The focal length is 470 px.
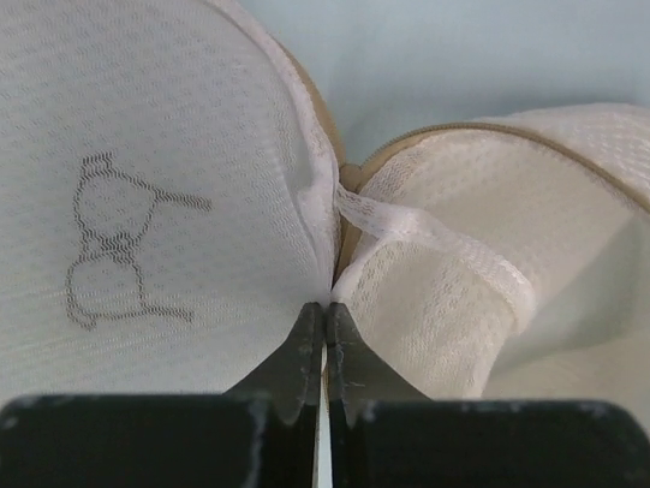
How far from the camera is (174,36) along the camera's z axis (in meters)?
0.134

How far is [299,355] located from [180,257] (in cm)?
6.7

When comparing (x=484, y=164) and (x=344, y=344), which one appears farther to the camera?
(x=484, y=164)

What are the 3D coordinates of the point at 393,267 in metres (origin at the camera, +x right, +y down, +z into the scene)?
(0.022, 0.008, 0.151)

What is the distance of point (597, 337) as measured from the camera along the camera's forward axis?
193 mm

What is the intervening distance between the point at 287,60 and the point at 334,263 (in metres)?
0.062

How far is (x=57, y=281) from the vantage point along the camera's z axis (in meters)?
0.148

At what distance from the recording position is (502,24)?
0.502ft

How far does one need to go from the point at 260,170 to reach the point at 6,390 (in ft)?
0.353

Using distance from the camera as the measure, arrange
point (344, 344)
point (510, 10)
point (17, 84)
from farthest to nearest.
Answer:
point (510, 10) > point (17, 84) > point (344, 344)

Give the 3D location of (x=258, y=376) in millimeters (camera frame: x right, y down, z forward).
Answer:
(-13, 25, 88)

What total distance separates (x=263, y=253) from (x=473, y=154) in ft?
0.249

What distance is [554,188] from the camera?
0.166m

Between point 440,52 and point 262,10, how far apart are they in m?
0.057

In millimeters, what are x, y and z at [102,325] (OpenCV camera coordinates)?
(-72, 26, 151)

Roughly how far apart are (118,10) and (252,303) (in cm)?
9.4

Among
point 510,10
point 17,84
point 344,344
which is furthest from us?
point 510,10

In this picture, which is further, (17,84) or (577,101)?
(577,101)

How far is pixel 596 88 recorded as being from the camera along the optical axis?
17.1 centimetres

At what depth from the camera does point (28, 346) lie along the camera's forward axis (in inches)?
5.85

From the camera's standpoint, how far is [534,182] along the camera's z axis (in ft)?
0.535

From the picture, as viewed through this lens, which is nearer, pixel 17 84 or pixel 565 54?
pixel 17 84

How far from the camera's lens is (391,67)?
0.146 meters
